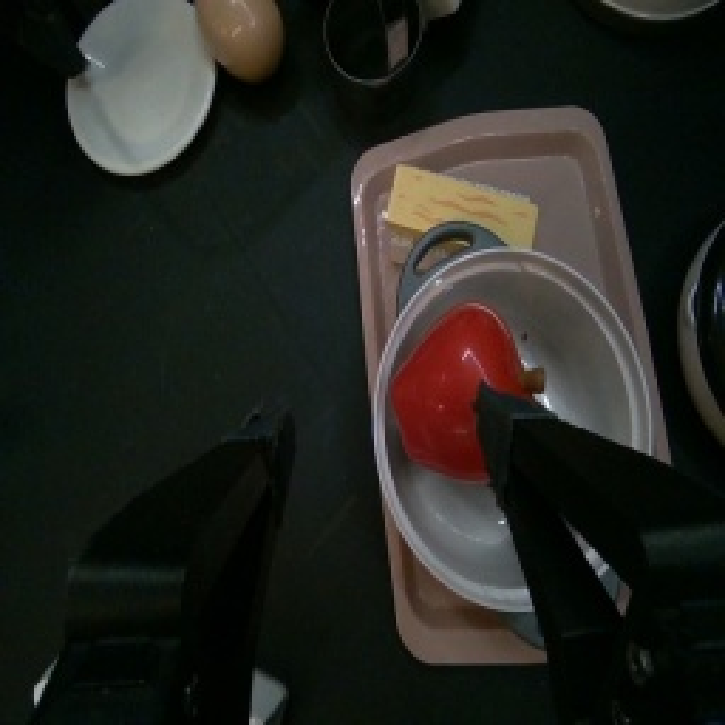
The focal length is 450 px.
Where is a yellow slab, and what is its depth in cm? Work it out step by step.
Position in the image: (463, 205)
Edges: (390, 197), (533, 232)
Apparent size = √((533 - 390)² + (232 - 197)²) = 147 px
Actual size ≈ 7.5 cm
Distance = focal length · actual size / apparent size = 450 · 7.5 / 147 = 23.0 cm
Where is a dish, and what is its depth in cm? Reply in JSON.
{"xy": [143, 86], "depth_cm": 31.0}
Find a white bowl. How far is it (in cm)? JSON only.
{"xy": [581, 369], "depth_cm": 21.6}
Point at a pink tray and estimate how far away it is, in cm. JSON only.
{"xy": [570, 205], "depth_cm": 26.5}
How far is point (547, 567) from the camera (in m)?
0.109
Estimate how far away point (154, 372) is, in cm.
27.5
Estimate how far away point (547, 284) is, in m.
0.203
